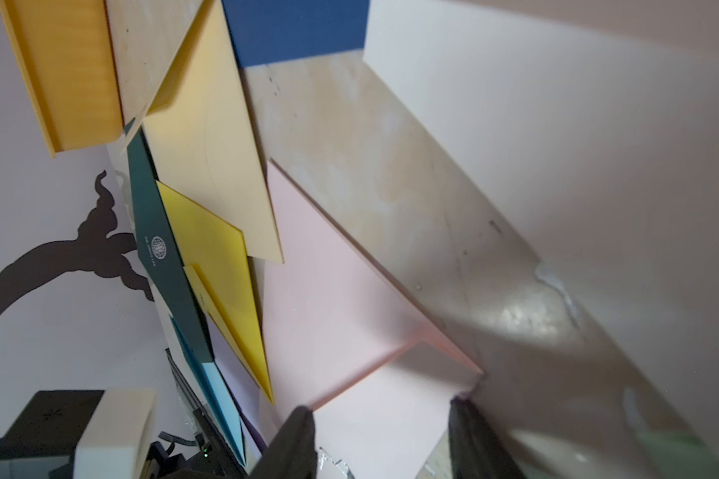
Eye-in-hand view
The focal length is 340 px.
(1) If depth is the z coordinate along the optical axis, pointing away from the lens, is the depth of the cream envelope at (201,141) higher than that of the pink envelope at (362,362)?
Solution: Yes
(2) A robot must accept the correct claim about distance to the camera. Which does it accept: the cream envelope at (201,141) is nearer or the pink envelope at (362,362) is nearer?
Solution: The pink envelope is nearer
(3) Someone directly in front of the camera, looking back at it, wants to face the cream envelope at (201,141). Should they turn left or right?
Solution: Right
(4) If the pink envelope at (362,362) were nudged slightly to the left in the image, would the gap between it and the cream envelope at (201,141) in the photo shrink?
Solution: Yes
